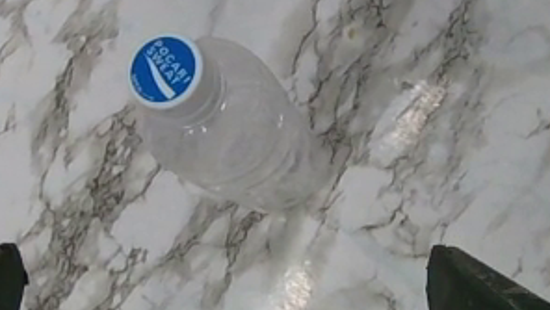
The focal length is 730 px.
How far should the jaws open to grab the bottle cap seen at x=166, y=67?
2.7 centimeters.
